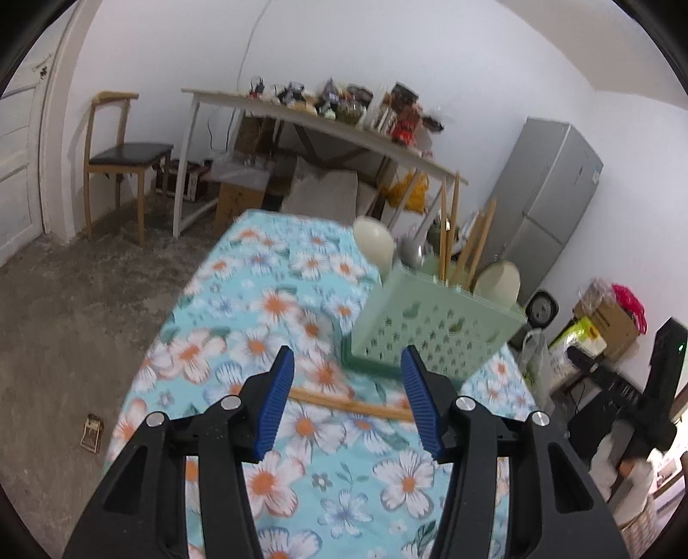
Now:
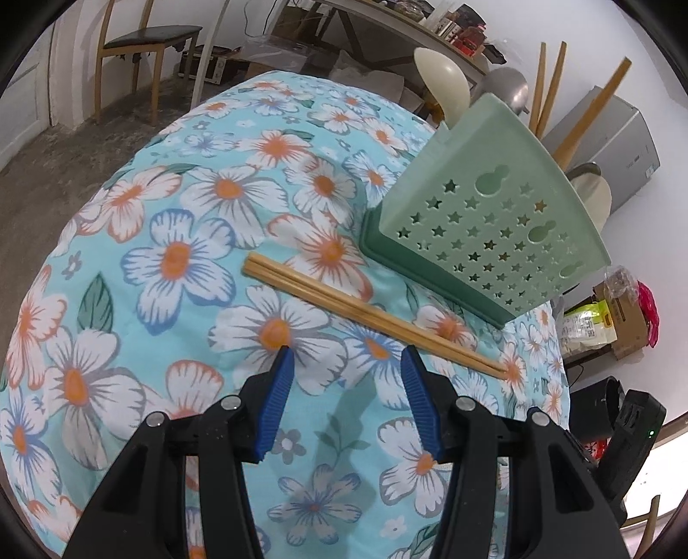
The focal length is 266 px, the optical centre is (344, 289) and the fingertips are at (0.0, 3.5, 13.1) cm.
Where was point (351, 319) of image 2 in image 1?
[345, 409]
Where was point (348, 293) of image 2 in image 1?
[339, 396]
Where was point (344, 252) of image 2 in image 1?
[333, 372]
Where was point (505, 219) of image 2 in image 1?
[428, 328]
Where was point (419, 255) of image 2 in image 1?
[380, 363]
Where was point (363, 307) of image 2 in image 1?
[350, 403]
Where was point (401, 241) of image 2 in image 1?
[367, 357]
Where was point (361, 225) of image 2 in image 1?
[340, 349]
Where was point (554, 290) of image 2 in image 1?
[486, 354]
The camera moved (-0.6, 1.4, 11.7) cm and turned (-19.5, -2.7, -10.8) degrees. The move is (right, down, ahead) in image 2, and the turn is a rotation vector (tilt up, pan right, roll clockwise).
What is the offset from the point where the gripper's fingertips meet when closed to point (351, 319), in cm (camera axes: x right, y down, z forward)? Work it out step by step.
In image 1: (345, 409)
Lens distortion: small
With the camera's turn undone = (345, 409) rotated by (19.5, 2.7, 10.8) degrees = (344, 311)
Disparity in y = 311 − 319 = -8 px, too small to triangulate
Estimated depth ≈ 15.7 cm
Right of the camera = (x − centre x) × depth / focal length = (351 − 344) × 15.7 / 266 = 0.4 cm
Down from the camera = (y − centre y) × depth / focal length = (319 − 289) × 15.7 / 266 = 1.8 cm
From the fingertips = (right, down, depth) − fingertips = (0.4, 1.8, 15.7) − (0.0, 3.5, 13.1) = (0.4, -1.7, 2.6) cm
Between the fingers? no
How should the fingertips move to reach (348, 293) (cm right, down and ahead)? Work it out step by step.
In image 1: (339, 396)
Lens distortion: small
With the camera's turn undone = (339, 396) rotated by (19.5, 2.7, 10.8) degrees = (341, 299)
Disparity in x = 341 − 348 = -7 px, too small to triangulate
Estimated depth ≈ 16.5 cm
Right of the camera = (x − centre x) × depth / focal length = (348 − 344) × 16.5 / 266 = 0.2 cm
Down from the camera = (y − centre y) × depth / focal length = (293 − 289) × 16.5 / 266 = 0.2 cm
From the fingertips = (right, down, depth) − fingertips = (0.2, 0.2, 16.5) − (0.0, 3.5, 13.1) = (0.2, -3.3, 3.4) cm
Between the fingers? no
